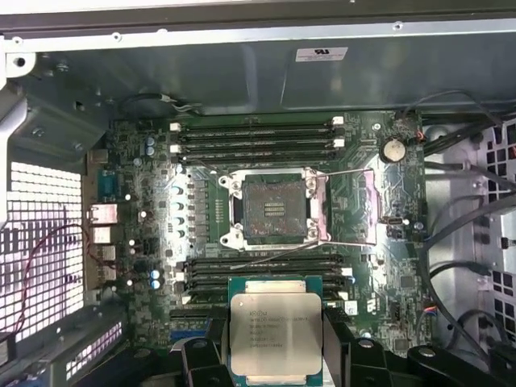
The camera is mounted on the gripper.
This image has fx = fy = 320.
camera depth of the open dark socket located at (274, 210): 30.0 centimetres.
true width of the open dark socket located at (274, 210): 9.0 centimetres.
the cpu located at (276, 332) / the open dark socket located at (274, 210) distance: 16.4 centimetres.
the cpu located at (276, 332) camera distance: 14.4 centimetres.
